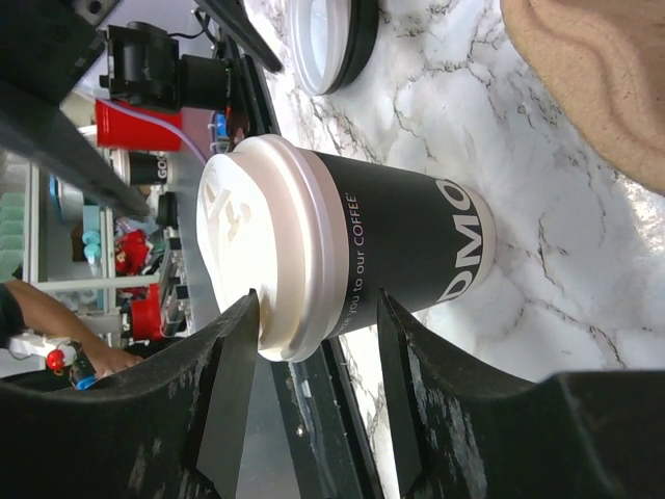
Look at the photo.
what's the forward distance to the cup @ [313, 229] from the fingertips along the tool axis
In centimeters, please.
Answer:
0.9 cm
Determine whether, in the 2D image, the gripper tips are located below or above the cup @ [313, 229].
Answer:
Below
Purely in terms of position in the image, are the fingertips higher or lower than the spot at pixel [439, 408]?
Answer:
Higher
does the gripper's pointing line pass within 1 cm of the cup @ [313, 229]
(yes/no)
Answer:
No
